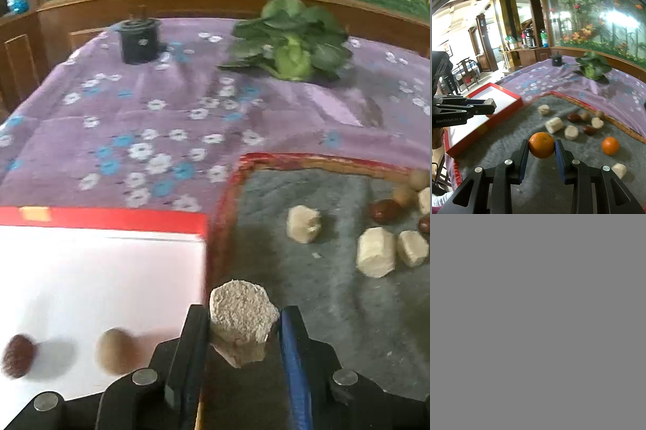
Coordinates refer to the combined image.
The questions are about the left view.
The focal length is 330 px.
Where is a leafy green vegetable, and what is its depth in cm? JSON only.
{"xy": [292, 39], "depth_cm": 36.5}
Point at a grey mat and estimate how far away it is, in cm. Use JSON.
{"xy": [354, 344], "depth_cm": 19.4}
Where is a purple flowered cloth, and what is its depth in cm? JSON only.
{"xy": [140, 141], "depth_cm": 31.1}
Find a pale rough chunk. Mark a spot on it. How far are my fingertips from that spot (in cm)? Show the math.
Where the fingertips would meet: pixel (241, 324), depth ≈ 13.1 cm
Pale rough chunk: pixel (242, 312), depth ≈ 11.7 cm
Ahead = object depth - fingertip depth = 11.7 - 13.1 = -1.4 cm
Right of the fingertips ≈ 0.0 cm
Down from the fingertips ≈ -0.8 cm
Total distance = √(ahead² + right² + down²) = √((-1.4)² + 0.0² + (-0.8)²) = 1.6 cm
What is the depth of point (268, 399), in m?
0.169
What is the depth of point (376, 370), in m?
0.183
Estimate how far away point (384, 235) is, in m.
0.223
